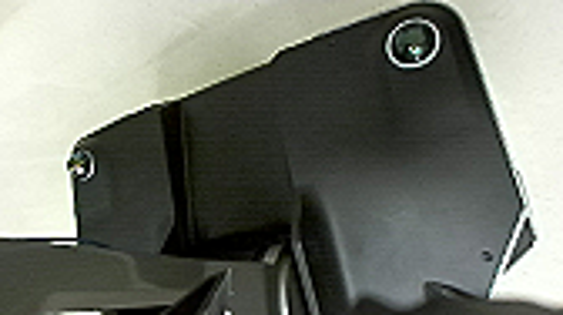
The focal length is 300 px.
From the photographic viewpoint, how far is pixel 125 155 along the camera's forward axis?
0.498 meters

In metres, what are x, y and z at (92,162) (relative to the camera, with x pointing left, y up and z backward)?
(0.320, -0.009, -0.514)

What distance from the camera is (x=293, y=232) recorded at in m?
0.336

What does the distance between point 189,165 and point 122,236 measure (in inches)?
6.21

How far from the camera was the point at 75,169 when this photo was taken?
518mm

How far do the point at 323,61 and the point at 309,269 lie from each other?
0.243m

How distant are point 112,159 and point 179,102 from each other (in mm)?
147

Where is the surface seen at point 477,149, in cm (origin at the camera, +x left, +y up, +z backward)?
(-20.3, 0.8, -31.3)

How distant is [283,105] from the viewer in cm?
38.4

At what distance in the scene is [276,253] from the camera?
0.320m

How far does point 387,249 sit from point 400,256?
0.050 ft

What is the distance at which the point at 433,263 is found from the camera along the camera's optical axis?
321mm

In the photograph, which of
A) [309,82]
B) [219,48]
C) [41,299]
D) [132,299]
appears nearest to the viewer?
[41,299]

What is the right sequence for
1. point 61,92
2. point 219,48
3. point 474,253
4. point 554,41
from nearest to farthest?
point 474,253 < point 554,41 < point 219,48 < point 61,92

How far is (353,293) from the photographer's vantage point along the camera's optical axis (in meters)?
0.340

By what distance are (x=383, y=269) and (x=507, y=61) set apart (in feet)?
1.460

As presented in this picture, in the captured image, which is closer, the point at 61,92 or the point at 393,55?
the point at 393,55

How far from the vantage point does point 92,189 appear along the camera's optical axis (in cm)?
52.4

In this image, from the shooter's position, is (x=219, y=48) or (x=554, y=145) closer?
(x=554, y=145)

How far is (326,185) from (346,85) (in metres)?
0.122

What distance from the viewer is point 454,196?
0.319 meters

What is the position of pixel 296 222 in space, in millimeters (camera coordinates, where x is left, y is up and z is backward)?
(-18, -75, -343)

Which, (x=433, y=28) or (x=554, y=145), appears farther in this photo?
(x=554, y=145)
